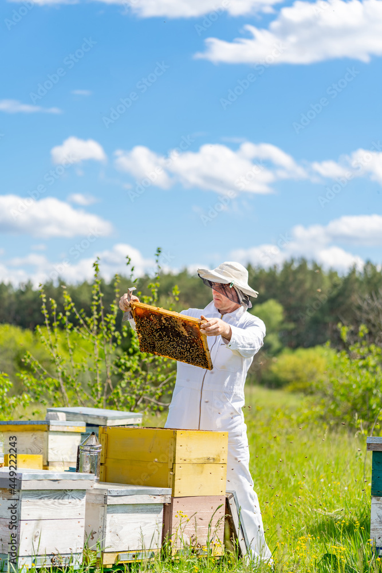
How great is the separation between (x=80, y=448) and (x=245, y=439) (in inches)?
60.1

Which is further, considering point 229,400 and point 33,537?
point 229,400

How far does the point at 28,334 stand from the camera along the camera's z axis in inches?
1734

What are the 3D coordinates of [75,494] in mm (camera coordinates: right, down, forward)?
(-629, 1137, 6578)

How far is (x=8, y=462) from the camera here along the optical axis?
7977 mm

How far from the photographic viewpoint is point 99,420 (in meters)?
11.6

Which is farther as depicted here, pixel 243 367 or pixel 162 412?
pixel 162 412

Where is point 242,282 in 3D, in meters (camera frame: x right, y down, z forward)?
(0.38, -0.03, 8.85)

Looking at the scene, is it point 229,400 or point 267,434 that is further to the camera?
point 267,434

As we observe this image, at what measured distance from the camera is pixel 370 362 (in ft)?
74.1

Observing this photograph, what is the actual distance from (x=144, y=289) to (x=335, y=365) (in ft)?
62.5

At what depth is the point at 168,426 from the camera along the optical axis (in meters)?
8.78

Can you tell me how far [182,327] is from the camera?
7.88m

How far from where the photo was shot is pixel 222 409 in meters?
8.57

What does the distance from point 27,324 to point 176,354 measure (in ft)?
206

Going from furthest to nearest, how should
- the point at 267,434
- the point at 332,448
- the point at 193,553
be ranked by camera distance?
the point at 267,434 → the point at 332,448 → the point at 193,553

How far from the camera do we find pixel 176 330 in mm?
8031

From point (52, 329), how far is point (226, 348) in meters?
25.7

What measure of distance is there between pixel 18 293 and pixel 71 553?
68.4 m

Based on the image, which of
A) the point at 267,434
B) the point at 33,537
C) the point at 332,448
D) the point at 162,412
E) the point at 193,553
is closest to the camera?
the point at 33,537

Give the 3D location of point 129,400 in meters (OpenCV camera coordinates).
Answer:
(-0.90, 1.66, 17.62)

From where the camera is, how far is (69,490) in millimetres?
6516

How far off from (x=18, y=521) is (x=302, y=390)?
55156 mm
